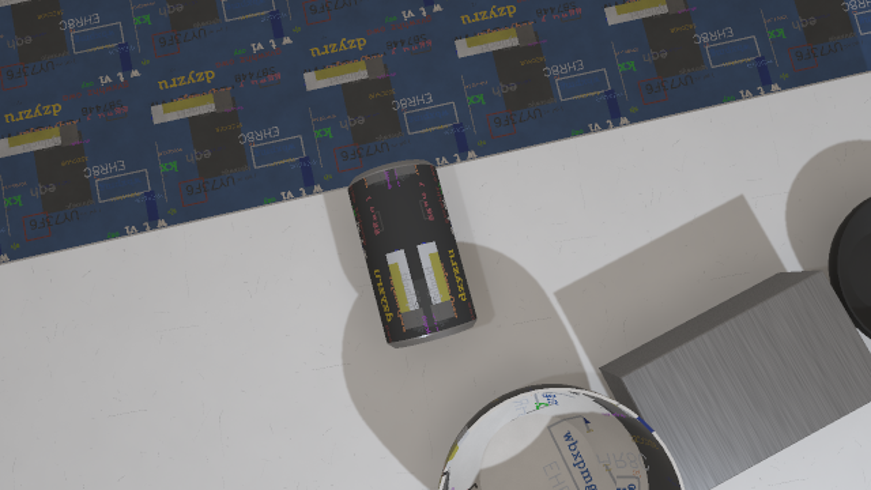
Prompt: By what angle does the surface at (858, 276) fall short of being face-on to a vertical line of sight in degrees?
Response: 0

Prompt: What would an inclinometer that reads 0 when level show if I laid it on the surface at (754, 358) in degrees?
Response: 0

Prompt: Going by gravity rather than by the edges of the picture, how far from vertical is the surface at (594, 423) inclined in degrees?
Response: 38

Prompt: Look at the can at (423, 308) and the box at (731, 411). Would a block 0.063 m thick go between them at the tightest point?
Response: Yes.

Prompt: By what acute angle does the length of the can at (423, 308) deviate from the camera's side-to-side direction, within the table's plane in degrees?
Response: 75

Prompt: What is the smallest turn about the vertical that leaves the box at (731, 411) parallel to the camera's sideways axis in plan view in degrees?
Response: 27

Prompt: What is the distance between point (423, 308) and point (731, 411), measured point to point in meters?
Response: 0.218

